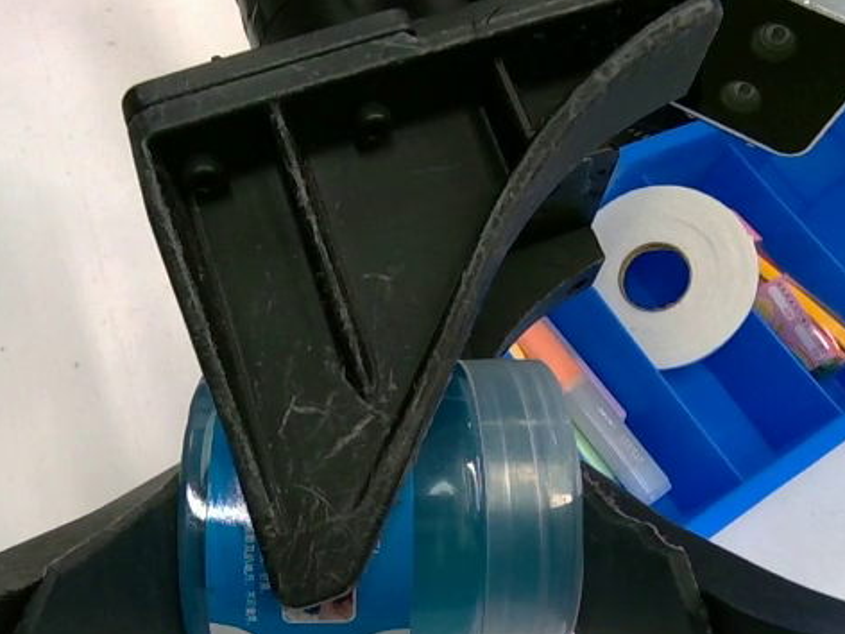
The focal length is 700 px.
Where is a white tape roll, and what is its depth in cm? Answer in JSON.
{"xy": [688, 221], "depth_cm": 40.5}
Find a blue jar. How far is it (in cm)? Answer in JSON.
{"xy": [473, 575], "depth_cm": 11.7}
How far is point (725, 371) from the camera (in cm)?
43.2
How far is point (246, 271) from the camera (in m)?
0.11
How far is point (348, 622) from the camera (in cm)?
11.7
